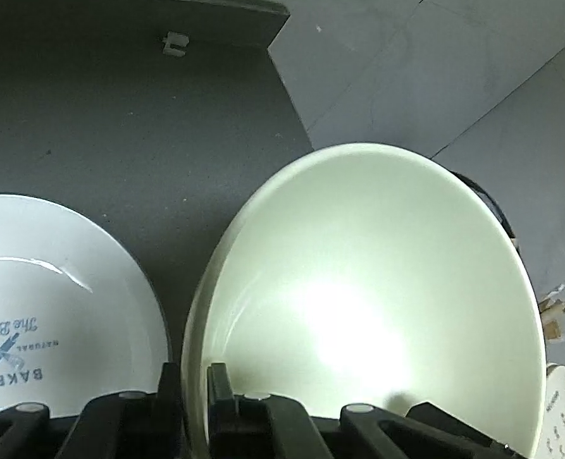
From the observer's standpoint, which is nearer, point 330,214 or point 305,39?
point 330,214

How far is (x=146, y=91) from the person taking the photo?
343mm

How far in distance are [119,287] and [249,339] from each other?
0.336 feet

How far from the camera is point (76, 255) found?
23.9 cm

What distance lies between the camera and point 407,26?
20.02 inches

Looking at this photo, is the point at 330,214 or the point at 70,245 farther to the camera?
the point at 70,245

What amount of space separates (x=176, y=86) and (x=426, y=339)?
0.903 feet

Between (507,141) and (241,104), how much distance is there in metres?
0.61

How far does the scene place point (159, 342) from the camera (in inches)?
9.65

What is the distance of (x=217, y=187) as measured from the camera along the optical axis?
335 millimetres

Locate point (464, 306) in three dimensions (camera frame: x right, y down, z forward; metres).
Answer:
(0.077, 0.030, 0.184)

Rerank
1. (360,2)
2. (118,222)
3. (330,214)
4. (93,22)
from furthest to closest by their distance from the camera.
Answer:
(360,2) > (93,22) > (118,222) > (330,214)

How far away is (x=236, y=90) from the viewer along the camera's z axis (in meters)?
0.39

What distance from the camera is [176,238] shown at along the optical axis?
29.9 cm

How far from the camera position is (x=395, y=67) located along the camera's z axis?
58.6 cm

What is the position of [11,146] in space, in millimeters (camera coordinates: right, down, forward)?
(-174, -57, 267)

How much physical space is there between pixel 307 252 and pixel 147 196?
15.8 cm

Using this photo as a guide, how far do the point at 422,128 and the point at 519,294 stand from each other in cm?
67.7

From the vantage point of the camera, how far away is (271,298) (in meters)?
0.18

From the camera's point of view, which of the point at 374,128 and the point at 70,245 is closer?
the point at 70,245

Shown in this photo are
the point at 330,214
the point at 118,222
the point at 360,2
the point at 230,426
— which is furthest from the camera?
the point at 360,2

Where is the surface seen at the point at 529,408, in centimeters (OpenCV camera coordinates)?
(10.1, 6.7, 15.8)

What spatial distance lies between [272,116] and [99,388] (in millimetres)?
267
